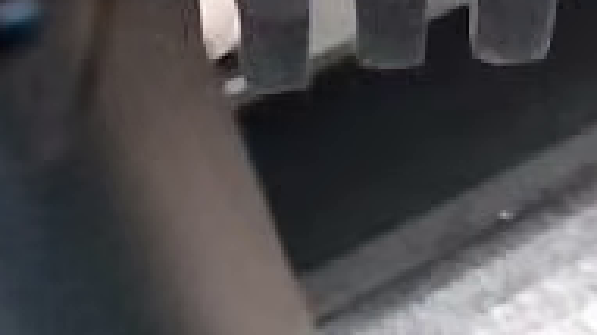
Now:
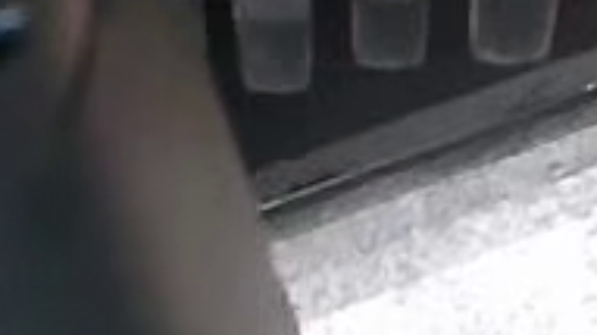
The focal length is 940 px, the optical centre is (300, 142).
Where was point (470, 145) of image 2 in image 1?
[397, 284]
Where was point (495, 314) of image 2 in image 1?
out of view
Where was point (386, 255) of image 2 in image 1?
out of view
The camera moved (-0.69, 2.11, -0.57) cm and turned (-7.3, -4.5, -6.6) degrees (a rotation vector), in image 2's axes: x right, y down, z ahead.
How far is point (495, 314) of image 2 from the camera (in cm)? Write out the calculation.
In image 1: out of view, so can't triangulate
Depth ≈ 52.1 cm
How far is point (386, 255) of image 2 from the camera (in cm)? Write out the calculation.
In image 1: out of view, so can't triangulate
Depth ≈ 56.8 cm
